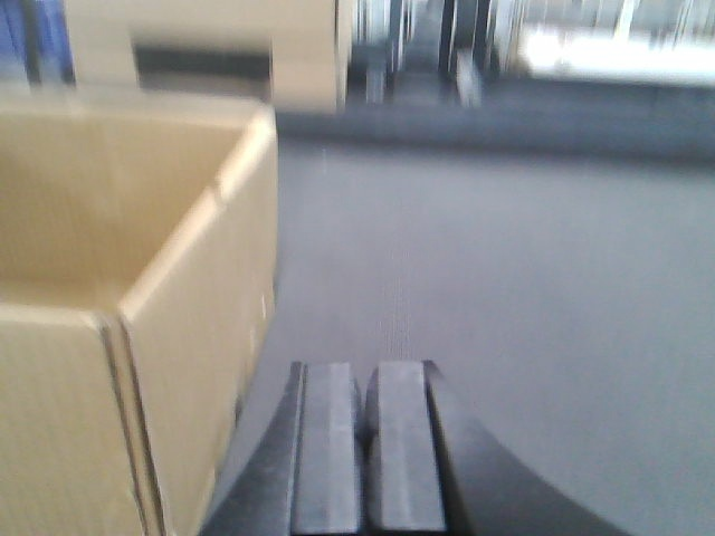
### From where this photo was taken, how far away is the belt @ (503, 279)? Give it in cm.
64.1 centimetres

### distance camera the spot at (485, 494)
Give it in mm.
69 millimetres

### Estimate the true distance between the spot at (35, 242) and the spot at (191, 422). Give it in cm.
35.6 centimetres

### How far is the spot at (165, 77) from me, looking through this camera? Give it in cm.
103.9 centimetres

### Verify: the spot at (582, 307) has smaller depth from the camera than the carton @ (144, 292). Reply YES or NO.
NO

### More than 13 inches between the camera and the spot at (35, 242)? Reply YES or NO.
YES

